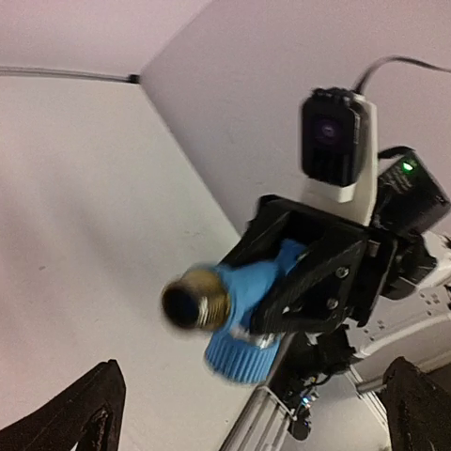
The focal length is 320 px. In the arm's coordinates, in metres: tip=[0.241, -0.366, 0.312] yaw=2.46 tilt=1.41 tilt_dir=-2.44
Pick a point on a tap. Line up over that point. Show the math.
Tap: pixel (247, 287)
Spot straight below the gripper: (31, 423)
Offset right in the image ≈ 0.013 m
Offset up in the image ≈ 0.057 m
Image right, in the arm's axes = (cos(yaw), sin(yaw)) = (cos(2.46), sin(2.46)) = (-0.777, 0.630)
Image up, in the arm's axes = (-sin(yaw), cos(yaw)) = (-0.630, -0.777)
Move = offset right × image right + offset up × image up = 0.013 × (-0.777, 0.630) + 0.057 × (-0.630, -0.777) = (-0.046, -0.036) m
New position = tip + move = (0.241, -0.366) + (-0.046, -0.036) = (0.195, -0.402) m
Length of the move = √((-0.046)² + (-0.036)²) = 0.058 m
Already lined up (within 0.02 m)? 0.058 ≥ 0.02, so no
